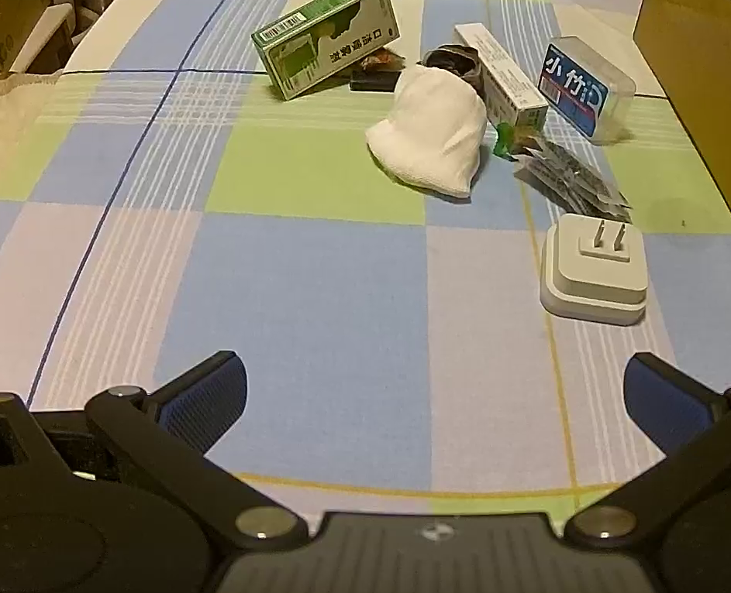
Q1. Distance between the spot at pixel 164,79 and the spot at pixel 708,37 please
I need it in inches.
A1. ~18.6 inches

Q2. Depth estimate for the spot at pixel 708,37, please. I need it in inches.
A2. 14.8 inches from the camera.

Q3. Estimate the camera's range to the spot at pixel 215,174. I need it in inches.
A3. 15.6 inches, roughly.

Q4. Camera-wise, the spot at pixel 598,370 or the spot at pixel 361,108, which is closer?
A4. Pretty sure it's the spot at pixel 598,370.

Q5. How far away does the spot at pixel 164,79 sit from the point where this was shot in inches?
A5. The camera is 18.5 inches from the spot at pixel 164,79.

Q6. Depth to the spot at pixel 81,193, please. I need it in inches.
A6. Close to 15.1 inches.

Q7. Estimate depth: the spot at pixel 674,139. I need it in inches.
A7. Close to 17.0 inches.

